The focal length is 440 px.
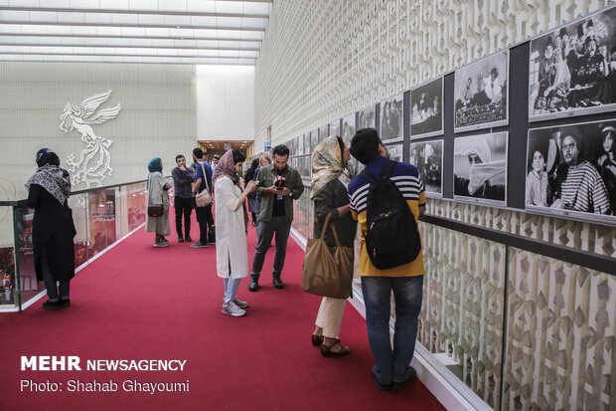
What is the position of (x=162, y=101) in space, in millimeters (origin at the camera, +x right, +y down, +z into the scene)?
(-8866, -6354, 26500)

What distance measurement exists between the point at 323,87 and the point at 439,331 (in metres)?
5.54

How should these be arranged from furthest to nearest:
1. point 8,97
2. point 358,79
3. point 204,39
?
1. point 8,97
2. point 204,39
3. point 358,79

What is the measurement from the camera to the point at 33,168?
26.1 metres

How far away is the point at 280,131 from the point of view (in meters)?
14.4

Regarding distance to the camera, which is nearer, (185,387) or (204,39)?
(185,387)

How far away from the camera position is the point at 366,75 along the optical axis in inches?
199

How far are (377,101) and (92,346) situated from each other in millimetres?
3518

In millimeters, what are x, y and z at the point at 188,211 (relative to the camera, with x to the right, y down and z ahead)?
(-2311, 115, 8398)

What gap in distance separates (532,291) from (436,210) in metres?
1.38

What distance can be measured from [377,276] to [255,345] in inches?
54.9

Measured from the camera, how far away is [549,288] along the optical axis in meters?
1.86

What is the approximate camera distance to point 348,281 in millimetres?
3105

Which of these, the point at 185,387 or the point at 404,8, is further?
the point at 404,8

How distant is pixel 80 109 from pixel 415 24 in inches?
1064

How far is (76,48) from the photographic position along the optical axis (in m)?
23.3

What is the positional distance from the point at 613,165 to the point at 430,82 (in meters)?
1.68

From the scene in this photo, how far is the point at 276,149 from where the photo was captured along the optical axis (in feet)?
15.7

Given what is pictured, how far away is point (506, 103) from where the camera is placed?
2.35 m

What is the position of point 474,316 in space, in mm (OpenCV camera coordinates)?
(935, 625, 2443)

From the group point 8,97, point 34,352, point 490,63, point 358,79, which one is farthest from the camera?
point 8,97

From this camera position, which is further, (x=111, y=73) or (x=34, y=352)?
(x=111, y=73)

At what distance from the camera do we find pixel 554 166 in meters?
2.03
